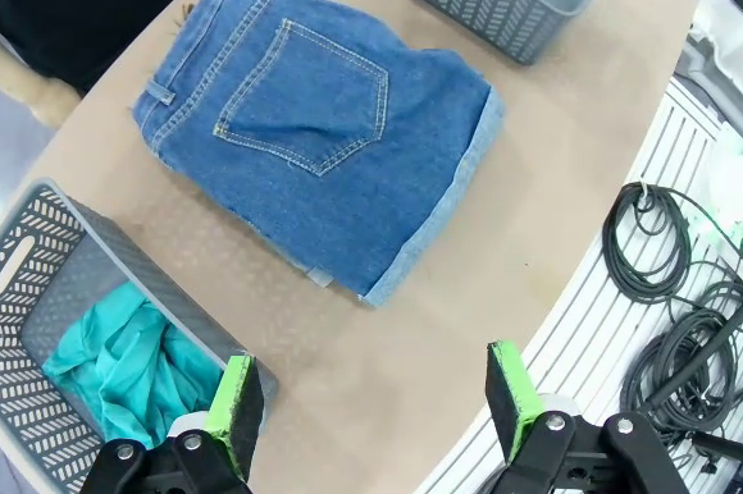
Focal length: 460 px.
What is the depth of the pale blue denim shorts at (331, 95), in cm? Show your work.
Actual span ≈ 21.6 cm
Edges: (252, 227), (377, 20)
Span in pixels = sqrt((377 - 252)^2 + (227 - 20)^2) = 242 px
Depth = focal length * actual span / span in pixels = 460 * 21.6 / 242 = 41.1 cm
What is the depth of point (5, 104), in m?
1.459
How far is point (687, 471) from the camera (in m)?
0.536
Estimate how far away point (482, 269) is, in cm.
46.7
